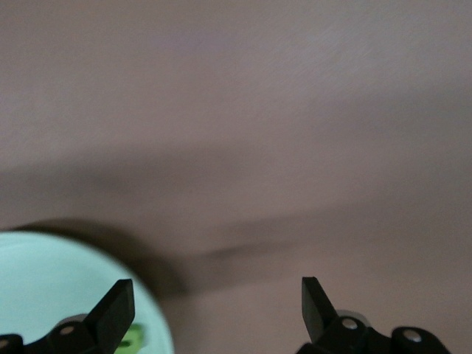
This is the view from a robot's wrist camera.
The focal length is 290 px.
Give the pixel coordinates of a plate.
(51, 287)

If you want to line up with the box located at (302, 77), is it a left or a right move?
The camera can't see the box from here.

